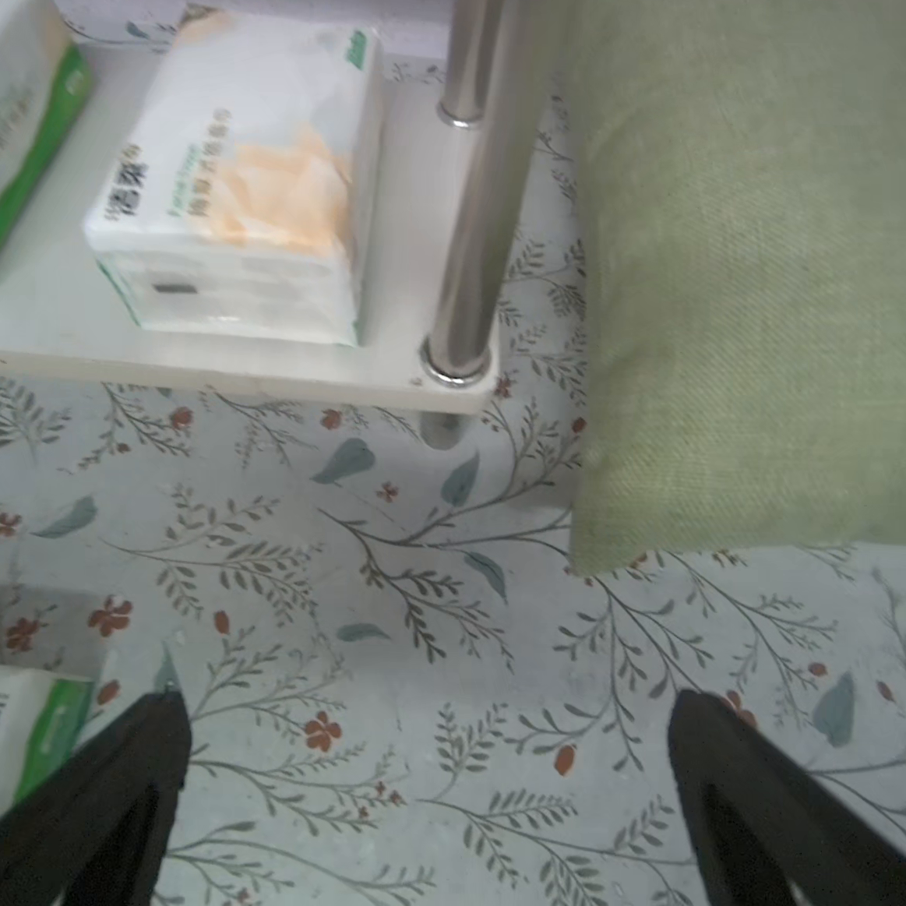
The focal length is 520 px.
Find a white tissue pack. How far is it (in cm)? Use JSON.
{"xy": [228, 219], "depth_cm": 17.5}
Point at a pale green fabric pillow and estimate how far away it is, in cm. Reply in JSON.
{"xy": [883, 157], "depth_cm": 20.1}
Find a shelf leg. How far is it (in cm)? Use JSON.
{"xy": [530, 21], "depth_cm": 11.6}
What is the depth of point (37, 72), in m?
0.240
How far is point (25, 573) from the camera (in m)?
0.238
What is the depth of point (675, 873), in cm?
20.7
